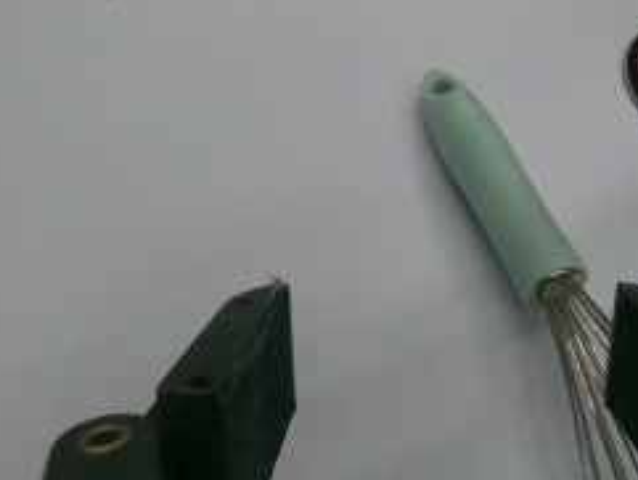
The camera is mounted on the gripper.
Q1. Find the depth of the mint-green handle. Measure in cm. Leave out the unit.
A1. 20

